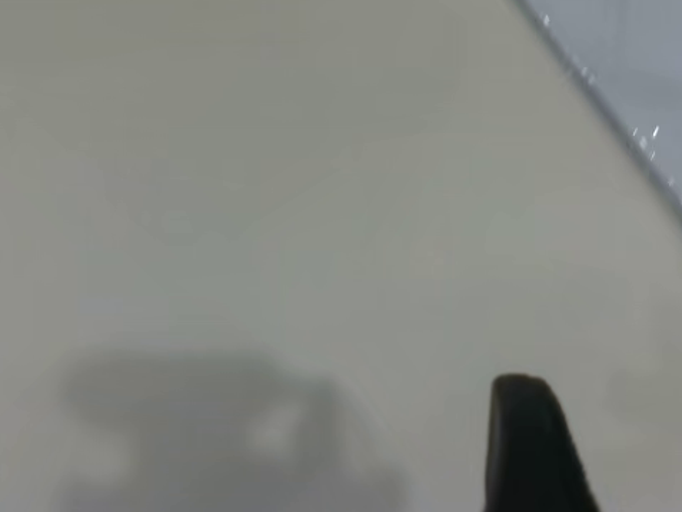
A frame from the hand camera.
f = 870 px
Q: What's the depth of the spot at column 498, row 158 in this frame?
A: 0.483 m
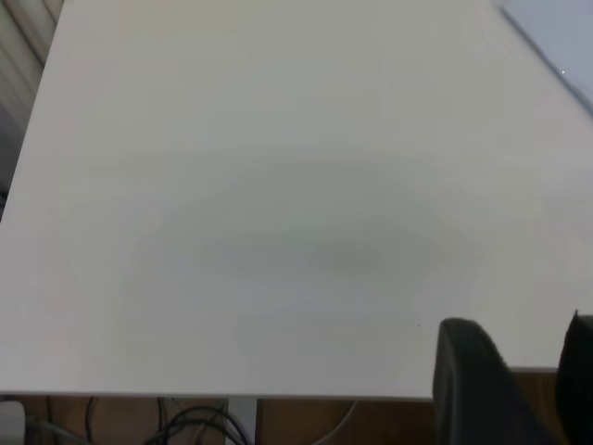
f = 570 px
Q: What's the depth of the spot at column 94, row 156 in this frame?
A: 0.574 m
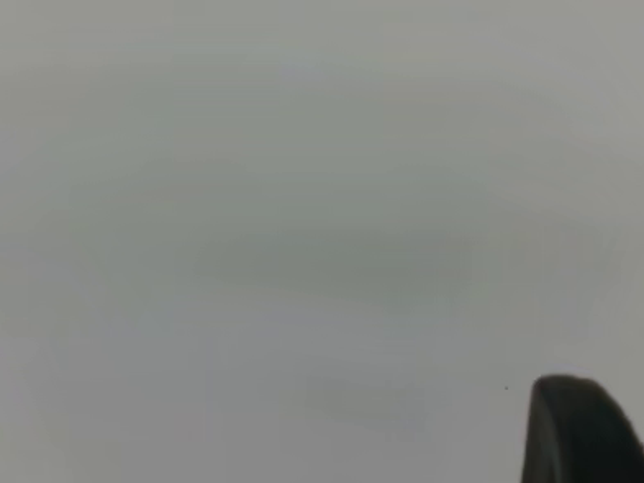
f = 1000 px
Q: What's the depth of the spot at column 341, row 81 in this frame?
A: 0.560 m
